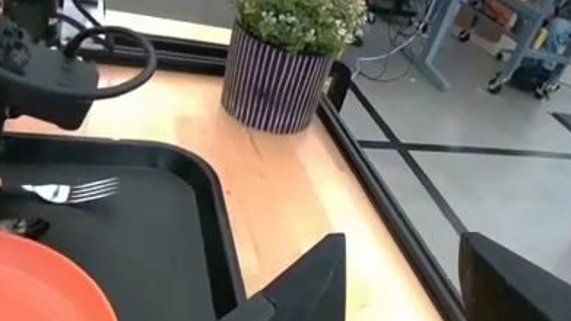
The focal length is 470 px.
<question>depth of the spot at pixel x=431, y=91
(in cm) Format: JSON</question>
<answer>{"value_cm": 310.1}</answer>
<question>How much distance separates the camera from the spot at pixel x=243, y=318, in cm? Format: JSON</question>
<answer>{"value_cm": 6.6}</answer>
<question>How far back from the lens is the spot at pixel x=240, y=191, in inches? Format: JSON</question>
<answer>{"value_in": 20.1}</answer>
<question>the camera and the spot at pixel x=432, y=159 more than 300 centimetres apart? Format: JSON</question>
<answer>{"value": false}</answer>
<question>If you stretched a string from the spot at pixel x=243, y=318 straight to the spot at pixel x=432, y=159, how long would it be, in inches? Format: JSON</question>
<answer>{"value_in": 94.8}</answer>
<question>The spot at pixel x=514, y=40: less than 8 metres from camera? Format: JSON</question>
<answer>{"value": true}</answer>
